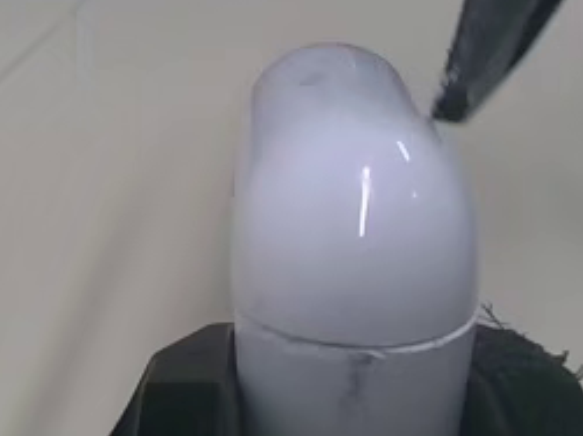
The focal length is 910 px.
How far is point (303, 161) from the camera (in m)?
0.07
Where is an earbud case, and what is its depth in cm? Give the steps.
Pixel: (351, 293)
Edges: (233, 306), (477, 306)
Apparent span = 477 - 233 = 244 px
Actual span ≈ 2.0 cm
Distance from the camera = focal length * actual span / apparent span = 910 * 2.0 / 244 = 7.5 cm
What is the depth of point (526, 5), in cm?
8.0
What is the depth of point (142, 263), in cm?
32.6
